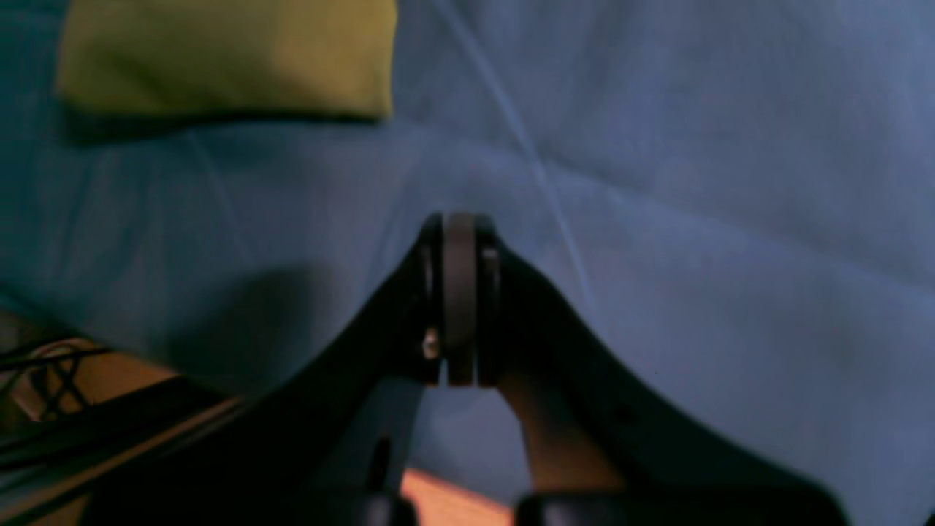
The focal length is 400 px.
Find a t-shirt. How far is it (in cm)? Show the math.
Location: (226, 58)
Edge pixels: (59, 59), (391, 59)
Span in the image = 391 - 59 = 332 px
Actual span ≈ 14.9 cm
Distance from the camera = focal length * actual span / span in the image = 400 * 14.9 / 332 = 18.0 cm
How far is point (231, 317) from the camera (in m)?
0.198
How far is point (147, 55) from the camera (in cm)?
17.4
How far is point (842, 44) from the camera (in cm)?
16.8
